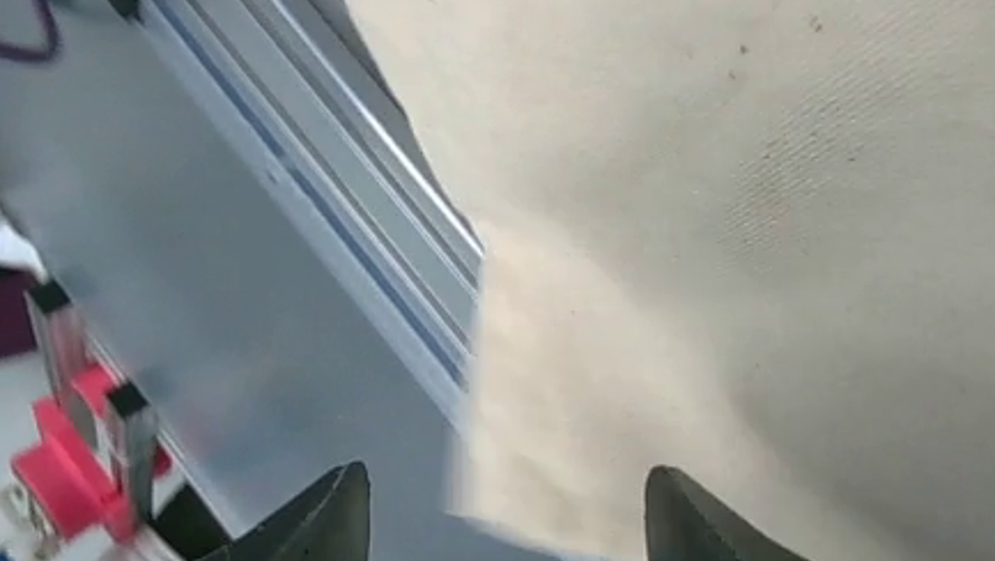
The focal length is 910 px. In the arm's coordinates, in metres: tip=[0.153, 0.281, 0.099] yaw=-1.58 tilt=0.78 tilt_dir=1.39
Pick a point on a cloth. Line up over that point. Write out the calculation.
Cloth: pixel (821, 116)
Where the gripper would land: (634, 385)
Offset right in the picture ≈ 0.028 m
Offset up in the picture ≈ 0.069 m
Picture right, in the arm's axes = (cos(yaw), sin(yaw)) = (cos(-1.58), sin(-1.58)) = (-0.009, -1.000)
Picture up, in the arm's axes = (-sin(yaw), cos(yaw)) = (1.000, -0.009)
Move = offset right × picture right + offset up × picture up = 0.028 × (-0.009, -1.000) + 0.069 × (1.000, -0.009) = (0.069, -0.029) m
Goal = tip + move = (0.153, 0.281) + (0.069, -0.029) = (0.222, 0.252) m
Length of the move = √(0.069² + (-0.029)²) = 0.075 m
Lined up to begin with (within 0.02 m)? 0.075 ≥ 0.02, so no
